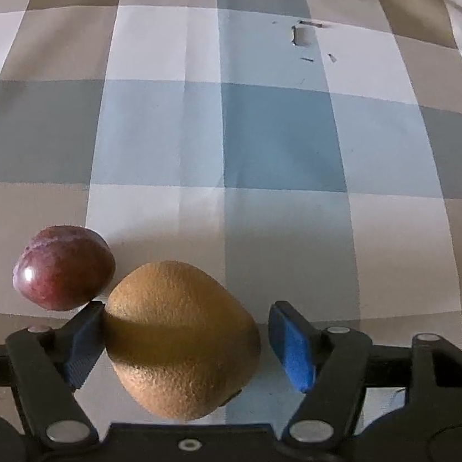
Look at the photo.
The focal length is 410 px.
> How broad is the kiwi in centimeters?
5.3 cm
> depth of the kiwi
Use centimeters.
12.2 cm
